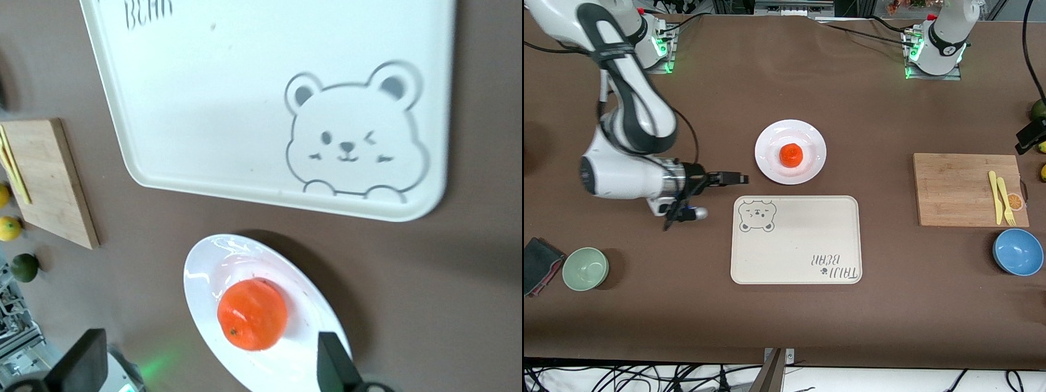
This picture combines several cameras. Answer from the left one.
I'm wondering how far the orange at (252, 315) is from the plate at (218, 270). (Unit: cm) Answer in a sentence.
The 3D distance between the plate at (218, 270) and the orange at (252, 315) comes to 8.5 cm.
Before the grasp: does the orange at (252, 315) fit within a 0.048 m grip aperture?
no
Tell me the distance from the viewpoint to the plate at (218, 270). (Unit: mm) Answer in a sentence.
The z-distance from the camera to the plate at (218, 270) is 421 mm.
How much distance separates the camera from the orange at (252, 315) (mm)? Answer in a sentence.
The distance from the camera to the orange at (252, 315) is 352 mm.
